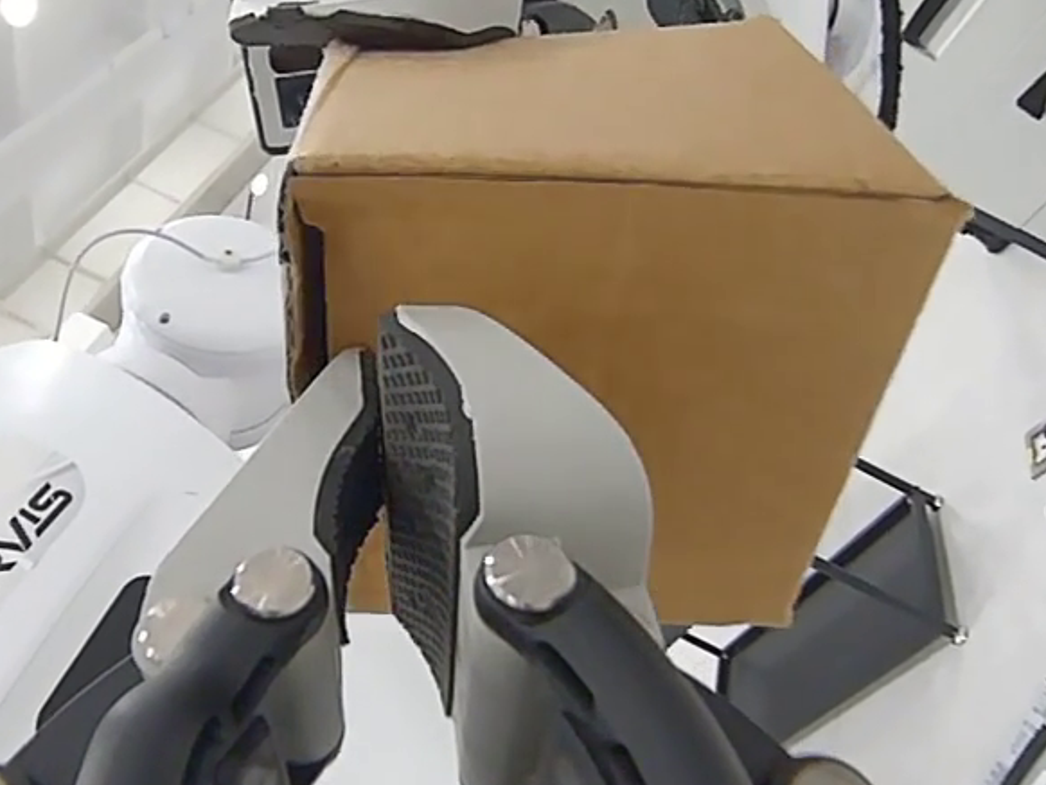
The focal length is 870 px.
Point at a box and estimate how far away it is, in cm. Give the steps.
Pixel: (629, 297)
Endpoints: (303, 133), (883, 393)
Apparent span = sqrt((883 - 303)**2 + (393 - 133)**2) = 636 px
True span ~ 9.2 cm
Depth = focal length * true span / apparent span = 870 * 9.2 / 636 = 12.6 cm
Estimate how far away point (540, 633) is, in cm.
7.8
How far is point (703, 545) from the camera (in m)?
0.139
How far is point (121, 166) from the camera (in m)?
5.998
